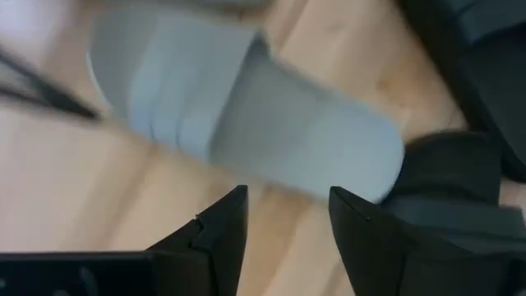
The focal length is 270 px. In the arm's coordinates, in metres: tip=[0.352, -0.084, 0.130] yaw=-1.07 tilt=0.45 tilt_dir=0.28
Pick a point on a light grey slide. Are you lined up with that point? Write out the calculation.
Light grey slide: at (298, 148)
Going straight down, the gripper lands at: (265, 187)
Offset right in the picture: about 0.023 m
Offset up in the picture: about 0.029 m
Picture right, in the arm's axes = (cos(yaw), sin(yaw)) = (cos(-1.07), sin(-1.07)) = (0.480, -0.877)
Picture up, in the arm's axes = (-sin(yaw), cos(yaw)) = (0.877, 0.480)
Move = offset right * picture right + offset up * picture up = 0.023 * (0.480, -0.877) + 0.029 * (0.877, 0.480) = (0.036, -0.006) m
New position = tip + move = (0.352, -0.084) + (0.036, -0.006) = (0.388, -0.090) m
Distance to move = sqrt(0.036^2 + (-0.006)^2) = 0.036 m
Lined up (within 0.02 m)? 0.036 >= 0.02, so no
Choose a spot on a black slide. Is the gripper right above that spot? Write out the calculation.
Black slide: at (470, 31)
Going straight down, the gripper lands at: (265, 187)
Offset right in the picture: about 0.131 m
Offset up in the picture: about 0.103 m
Picture right, in the arm's axes = (cos(yaw), sin(yaw)) = (cos(-1.07), sin(-1.07)) = (0.480, -0.877)
Picture up, in the arm's axes = (-sin(yaw), cos(yaw)) = (0.877, 0.480)
Move = offset right * picture right + offset up * picture up = 0.131 * (0.480, -0.877) + 0.103 * (0.877, 0.480) = (0.153, -0.065) m
New position = tip + move = (0.352, -0.084) + (0.153, -0.065) = (0.505, -0.149) m
Distance to move = sqrt(0.153^2 + (-0.065)^2) = 0.166 m
Lined up (within 0.02 m)? 0.166 >= 0.02, so no
